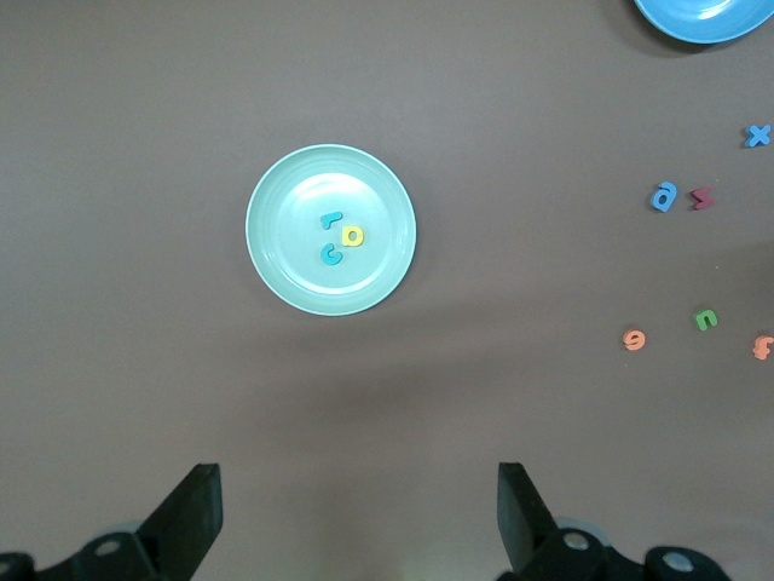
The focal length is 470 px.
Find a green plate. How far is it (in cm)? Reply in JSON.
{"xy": [331, 223], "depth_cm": 55.9}
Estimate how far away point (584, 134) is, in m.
0.552
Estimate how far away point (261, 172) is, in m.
0.554
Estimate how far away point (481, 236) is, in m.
0.572
